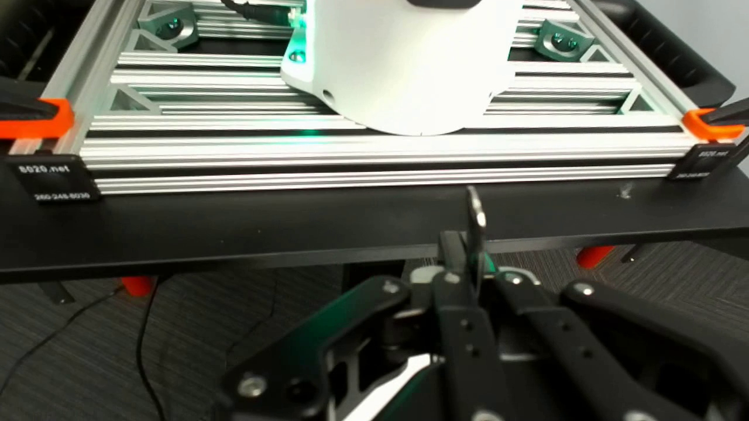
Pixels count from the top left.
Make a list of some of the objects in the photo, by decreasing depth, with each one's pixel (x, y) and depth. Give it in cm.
1. orange black clamp: [728, 122]; 33.7 cm
2. orange black clamp: [21, 116]; 25.5 cm

